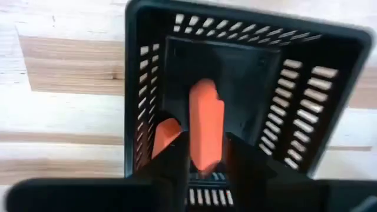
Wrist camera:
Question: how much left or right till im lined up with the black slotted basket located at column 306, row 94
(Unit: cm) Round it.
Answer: Right 6cm

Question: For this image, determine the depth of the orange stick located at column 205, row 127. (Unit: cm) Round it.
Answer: Roughly 11cm

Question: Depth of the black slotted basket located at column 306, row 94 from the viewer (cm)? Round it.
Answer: Roughly 11cm

